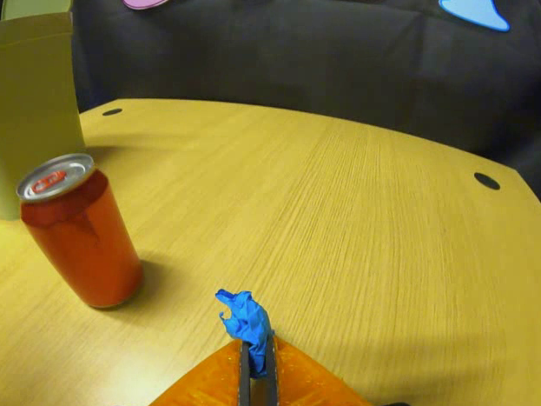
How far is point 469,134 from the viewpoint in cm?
51.2

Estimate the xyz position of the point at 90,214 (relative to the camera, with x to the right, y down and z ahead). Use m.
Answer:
(-0.101, 0.006, 0.132)

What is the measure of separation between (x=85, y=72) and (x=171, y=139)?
17.00 inches

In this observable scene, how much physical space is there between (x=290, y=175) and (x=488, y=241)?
0.279 m

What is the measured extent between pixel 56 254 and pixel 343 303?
205 mm

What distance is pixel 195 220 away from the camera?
0.872 ft

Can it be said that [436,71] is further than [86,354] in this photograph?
Yes

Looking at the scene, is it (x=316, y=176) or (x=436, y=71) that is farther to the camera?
(x=436, y=71)

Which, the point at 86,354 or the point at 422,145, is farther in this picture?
the point at 422,145

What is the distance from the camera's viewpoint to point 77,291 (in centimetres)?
15.5

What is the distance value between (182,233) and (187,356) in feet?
0.433

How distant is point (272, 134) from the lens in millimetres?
472

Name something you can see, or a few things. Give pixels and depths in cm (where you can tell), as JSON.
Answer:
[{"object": "blue crumpled paper", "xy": [246, 320], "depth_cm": 13.2}, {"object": "pale green bin", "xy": [0, 109]}, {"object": "red pop can", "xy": [81, 231], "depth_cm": 12.9}, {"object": "wooden desktop", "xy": [360, 231], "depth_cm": 26.7}]

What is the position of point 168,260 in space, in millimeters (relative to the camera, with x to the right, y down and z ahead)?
(-88, 55, 220)

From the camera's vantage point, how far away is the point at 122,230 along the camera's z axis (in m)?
0.165

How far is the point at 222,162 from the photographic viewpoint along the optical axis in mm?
376

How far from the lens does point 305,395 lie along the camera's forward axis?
0.078 meters

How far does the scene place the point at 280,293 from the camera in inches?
7.85
